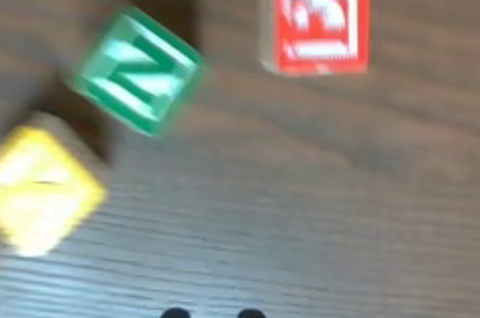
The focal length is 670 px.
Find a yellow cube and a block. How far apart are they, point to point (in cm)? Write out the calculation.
Yellow cube: pixel (31, 190), depth ~ 20.2 cm
Block: pixel (141, 72), depth ~ 20.0 cm
Difference in the image plane ~ 4.9 cm
Depth difference = 20.2 - 20.0 = 0.2 cm
Distance = sqrt(difference in the image plane**2 + depth difference**2) = sqrt(4.9**2 + 0.2**2) = 4.9 cm
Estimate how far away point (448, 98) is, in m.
0.240
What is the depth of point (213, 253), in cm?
24.1
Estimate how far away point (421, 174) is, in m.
0.243
